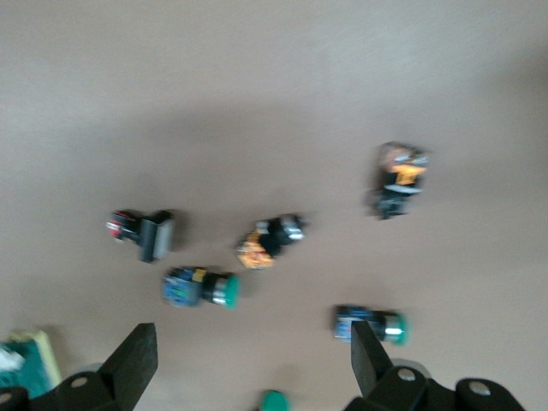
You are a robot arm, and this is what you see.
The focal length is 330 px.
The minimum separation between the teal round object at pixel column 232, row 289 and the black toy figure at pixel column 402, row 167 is 17 cm.
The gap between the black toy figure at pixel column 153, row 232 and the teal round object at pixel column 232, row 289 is 7 cm.
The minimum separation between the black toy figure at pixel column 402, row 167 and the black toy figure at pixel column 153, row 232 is 21 cm.
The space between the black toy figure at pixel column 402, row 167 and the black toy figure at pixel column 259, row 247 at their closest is 7 cm.
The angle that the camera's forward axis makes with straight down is 19 deg.
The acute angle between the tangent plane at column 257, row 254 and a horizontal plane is 9 deg.
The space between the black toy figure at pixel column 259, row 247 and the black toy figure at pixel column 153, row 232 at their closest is 7 cm.
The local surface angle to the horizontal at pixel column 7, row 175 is 0 deg.
